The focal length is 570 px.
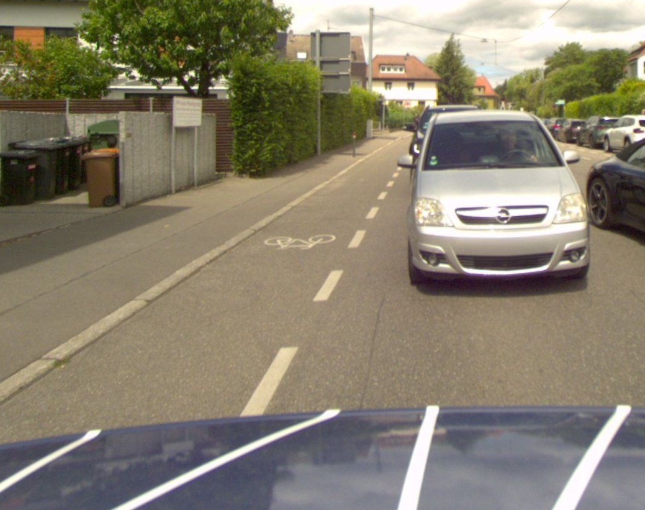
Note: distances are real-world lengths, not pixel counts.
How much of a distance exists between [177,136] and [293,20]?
6093mm

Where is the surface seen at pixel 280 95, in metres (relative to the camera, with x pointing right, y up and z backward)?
(-1.03, 4.05, -14.43)

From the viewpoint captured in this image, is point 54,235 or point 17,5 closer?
point 54,235

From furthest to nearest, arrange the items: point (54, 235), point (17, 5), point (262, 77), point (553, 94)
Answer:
1. point (553, 94)
2. point (17, 5)
3. point (262, 77)
4. point (54, 235)

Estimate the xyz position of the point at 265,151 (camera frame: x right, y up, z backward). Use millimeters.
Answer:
(-1325, 2573, -14245)

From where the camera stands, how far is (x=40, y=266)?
7420 mm

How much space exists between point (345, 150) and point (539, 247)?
21.6 m

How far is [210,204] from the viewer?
449 inches

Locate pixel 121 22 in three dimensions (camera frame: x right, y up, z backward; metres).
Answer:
(-5.15, 6.06, -15.03)

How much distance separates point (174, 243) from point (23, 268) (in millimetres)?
1695

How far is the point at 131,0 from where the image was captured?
14.0 meters

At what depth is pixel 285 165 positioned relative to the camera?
16.8 metres

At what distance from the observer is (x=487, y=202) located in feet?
15.7

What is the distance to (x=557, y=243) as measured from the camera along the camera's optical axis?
460cm

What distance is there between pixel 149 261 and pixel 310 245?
1.92 metres

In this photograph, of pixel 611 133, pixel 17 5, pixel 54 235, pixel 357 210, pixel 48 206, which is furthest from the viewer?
pixel 17 5

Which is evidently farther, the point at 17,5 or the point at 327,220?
the point at 17,5

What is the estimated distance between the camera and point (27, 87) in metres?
16.6

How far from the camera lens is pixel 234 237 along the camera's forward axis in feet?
27.9

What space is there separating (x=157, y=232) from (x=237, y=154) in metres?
5.39

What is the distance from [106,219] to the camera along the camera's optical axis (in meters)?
10.1

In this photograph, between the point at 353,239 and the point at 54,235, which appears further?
the point at 54,235

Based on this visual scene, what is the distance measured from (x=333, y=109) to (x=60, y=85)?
9505 millimetres
